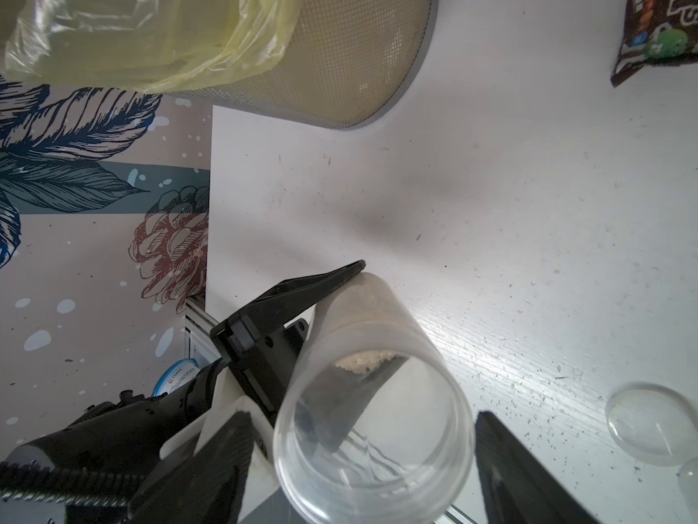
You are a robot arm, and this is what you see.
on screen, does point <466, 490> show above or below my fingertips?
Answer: Below
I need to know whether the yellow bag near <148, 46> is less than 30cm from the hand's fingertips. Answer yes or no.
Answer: Yes
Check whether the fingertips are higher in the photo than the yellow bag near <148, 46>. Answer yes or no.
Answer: No
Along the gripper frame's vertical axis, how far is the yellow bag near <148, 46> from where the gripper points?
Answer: 10.9cm up
